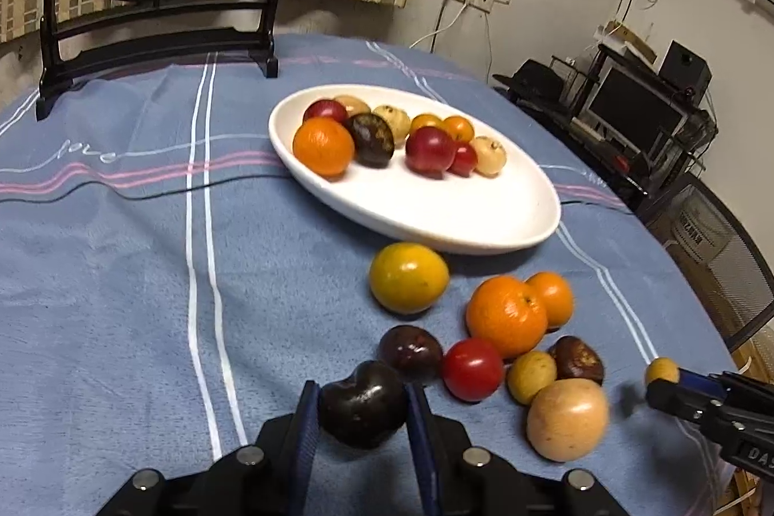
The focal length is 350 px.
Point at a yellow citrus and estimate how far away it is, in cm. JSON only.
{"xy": [407, 278], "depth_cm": 17.2}
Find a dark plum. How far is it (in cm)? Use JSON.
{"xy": [409, 352], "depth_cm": 15.2}
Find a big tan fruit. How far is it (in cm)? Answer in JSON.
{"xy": [567, 419], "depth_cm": 13.1}
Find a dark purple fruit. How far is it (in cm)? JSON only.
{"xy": [362, 412], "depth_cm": 10.5}
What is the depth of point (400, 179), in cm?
27.0
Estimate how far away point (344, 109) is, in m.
0.261
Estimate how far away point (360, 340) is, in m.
0.175
